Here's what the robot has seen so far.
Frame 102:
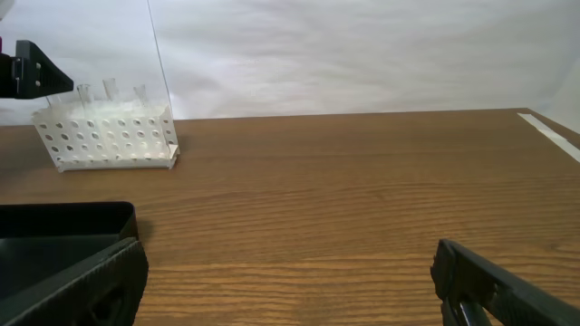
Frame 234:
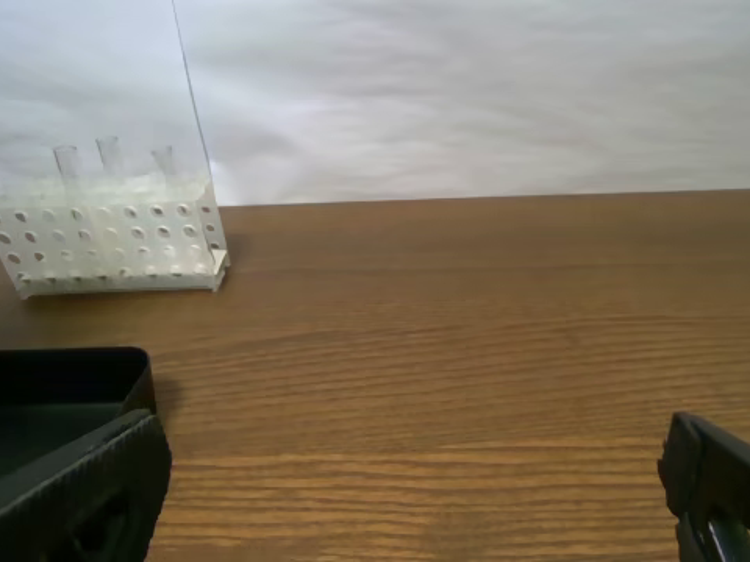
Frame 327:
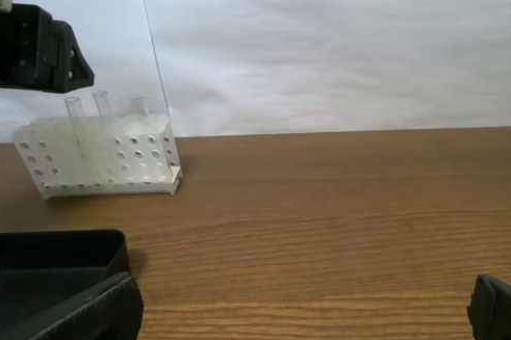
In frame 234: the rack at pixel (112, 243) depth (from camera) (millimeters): 436
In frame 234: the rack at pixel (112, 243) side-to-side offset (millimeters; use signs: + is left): 280
